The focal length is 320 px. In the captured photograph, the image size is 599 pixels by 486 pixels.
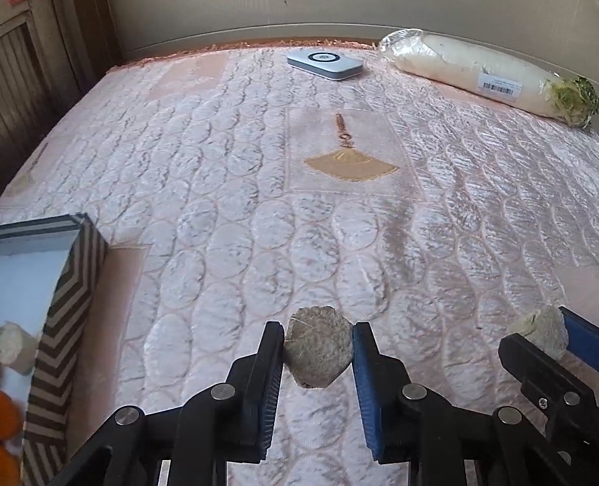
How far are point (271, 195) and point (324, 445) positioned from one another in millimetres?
171

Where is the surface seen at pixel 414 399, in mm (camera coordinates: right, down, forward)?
(30, 40, 72)

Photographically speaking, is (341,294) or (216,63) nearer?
(341,294)

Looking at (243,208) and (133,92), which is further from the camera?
(133,92)

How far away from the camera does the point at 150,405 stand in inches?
5.60

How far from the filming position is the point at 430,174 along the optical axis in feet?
0.817

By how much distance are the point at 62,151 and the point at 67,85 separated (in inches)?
13.74

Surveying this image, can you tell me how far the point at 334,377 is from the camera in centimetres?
10.8

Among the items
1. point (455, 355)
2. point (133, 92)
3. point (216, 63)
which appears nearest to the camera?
point (455, 355)

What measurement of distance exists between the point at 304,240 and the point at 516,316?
148mm

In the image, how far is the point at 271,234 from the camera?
0.691 ft

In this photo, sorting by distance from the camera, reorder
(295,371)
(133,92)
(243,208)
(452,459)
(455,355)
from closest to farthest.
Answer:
(452,459), (295,371), (455,355), (243,208), (133,92)

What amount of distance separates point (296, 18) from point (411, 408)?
2.448 ft

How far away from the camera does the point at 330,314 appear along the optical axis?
11.8cm

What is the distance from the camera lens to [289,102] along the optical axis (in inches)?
12.79

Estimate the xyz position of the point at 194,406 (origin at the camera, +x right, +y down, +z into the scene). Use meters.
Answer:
(-0.027, 0.041, 0.070)

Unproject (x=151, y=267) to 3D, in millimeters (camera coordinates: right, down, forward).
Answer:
(-98, 16, 197)

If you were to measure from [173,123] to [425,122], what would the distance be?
26.7 cm

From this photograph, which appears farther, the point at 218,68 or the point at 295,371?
the point at 218,68

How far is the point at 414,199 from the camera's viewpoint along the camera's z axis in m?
0.230

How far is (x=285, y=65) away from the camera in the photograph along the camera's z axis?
39.9 cm

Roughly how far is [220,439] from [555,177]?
1.182 feet

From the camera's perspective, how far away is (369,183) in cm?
24.1
